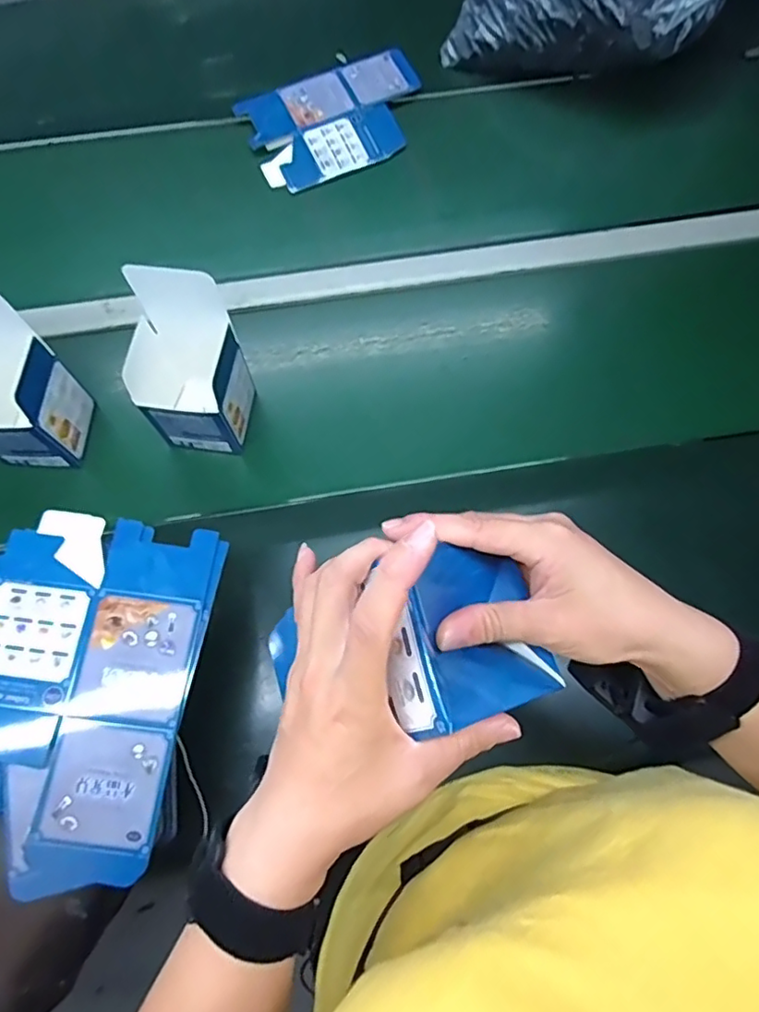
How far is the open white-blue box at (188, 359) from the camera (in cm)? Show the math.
Opposite edges: (188, 269), (188, 448)
Actual size ≈ 17.5 cm
Size in the image = 448 - 269 = 179 px
Focal length ≈ 580 px
Distance = focal length · actual size / size in the image = 580 · 17.5 / 179 = 56.7 cm
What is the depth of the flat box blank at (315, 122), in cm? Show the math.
Opposite edges: (251, 148), (420, 86)
Actual size ≈ 23.5 cm
Size in the image = √((420 - 251)² + (148 - 86)²) = 180 px
Distance = focal length · actual size / size in the image = 580 · 23.5 / 180 = 75.7 cm
